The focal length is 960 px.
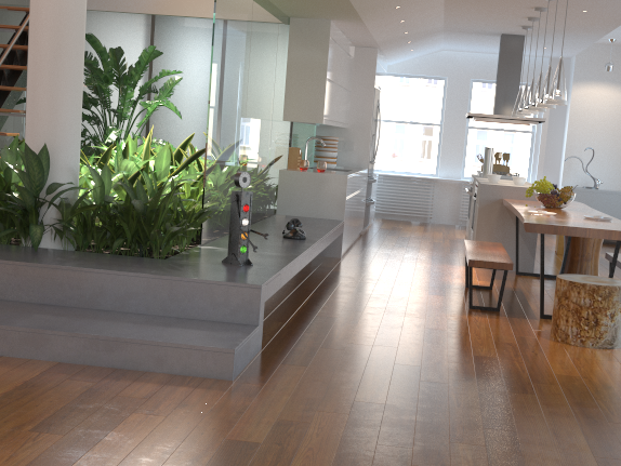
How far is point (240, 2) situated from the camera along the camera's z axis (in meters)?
7.11

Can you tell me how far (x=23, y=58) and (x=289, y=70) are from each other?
2.62 meters

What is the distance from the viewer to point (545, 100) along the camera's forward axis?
25.2 feet

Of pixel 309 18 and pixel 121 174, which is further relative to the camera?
pixel 309 18

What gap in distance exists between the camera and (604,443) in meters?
3.95

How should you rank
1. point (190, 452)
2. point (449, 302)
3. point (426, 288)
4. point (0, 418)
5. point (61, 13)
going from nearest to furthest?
1. point (190, 452)
2. point (0, 418)
3. point (61, 13)
4. point (449, 302)
5. point (426, 288)

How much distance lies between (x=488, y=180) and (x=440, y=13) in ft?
5.88

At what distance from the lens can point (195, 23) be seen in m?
10.0

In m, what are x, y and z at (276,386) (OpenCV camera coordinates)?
(-0.16, 0.72, 4.48)

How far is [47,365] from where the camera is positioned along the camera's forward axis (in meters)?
4.55

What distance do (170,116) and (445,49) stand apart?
16.9 ft

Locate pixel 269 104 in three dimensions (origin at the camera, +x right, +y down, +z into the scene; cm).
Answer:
(-36, -115, 864)

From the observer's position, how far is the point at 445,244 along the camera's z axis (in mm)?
11364

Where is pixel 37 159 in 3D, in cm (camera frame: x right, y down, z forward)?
(-160, -43, 567)

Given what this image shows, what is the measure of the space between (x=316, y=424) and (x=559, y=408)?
4.15ft

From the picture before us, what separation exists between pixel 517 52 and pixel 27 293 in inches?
302

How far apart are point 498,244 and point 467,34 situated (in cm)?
447

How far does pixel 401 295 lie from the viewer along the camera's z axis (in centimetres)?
739

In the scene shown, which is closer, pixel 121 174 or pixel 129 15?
pixel 121 174

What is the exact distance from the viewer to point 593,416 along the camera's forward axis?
14.3 ft

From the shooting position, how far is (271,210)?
918 cm

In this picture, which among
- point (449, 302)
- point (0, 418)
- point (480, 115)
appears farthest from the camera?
point (480, 115)

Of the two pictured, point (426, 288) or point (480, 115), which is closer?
point (426, 288)
